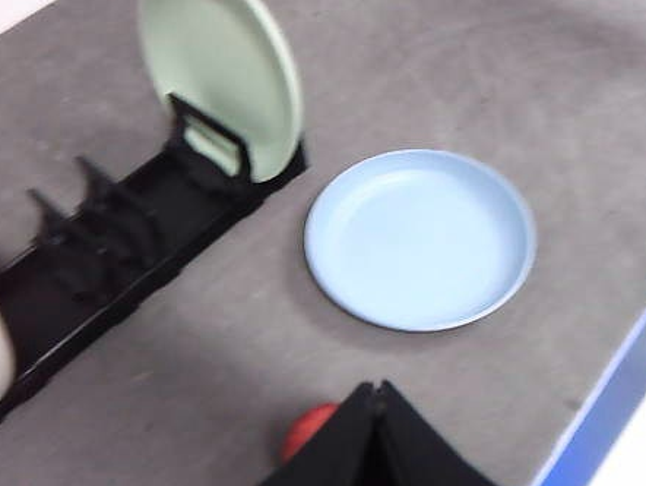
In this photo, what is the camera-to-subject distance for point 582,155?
646 mm

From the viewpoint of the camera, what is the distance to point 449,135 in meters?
0.678

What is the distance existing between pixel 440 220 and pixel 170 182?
26.7 centimetres

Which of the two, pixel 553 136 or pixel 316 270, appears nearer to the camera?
pixel 316 270

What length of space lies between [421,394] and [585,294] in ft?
0.555

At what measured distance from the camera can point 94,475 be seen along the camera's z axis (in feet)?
1.661

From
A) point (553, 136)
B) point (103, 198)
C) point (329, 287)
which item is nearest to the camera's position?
point (329, 287)

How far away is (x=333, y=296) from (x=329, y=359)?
53mm

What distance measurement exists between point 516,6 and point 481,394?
501mm

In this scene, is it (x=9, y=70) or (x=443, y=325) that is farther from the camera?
(x=9, y=70)

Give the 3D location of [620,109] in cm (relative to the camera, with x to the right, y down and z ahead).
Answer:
(30.9, -14.0, 67.8)

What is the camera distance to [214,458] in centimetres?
50.4

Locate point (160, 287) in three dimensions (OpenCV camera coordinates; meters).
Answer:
(-0.143, 0.040, 0.600)

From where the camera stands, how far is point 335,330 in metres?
0.559

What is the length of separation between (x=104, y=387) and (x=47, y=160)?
0.910 ft

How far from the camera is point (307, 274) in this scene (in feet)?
1.953

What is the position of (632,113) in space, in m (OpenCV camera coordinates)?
(0.319, -0.134, 0.672)

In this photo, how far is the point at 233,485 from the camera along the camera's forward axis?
1.611ft

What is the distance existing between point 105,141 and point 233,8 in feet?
0.758

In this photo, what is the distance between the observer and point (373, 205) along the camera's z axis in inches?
24.70

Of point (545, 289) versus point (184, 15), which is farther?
point (184, 15)

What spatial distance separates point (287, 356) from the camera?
21.63 inches

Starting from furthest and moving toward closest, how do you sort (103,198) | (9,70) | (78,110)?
(9,70)
(78,110)
(103,198)
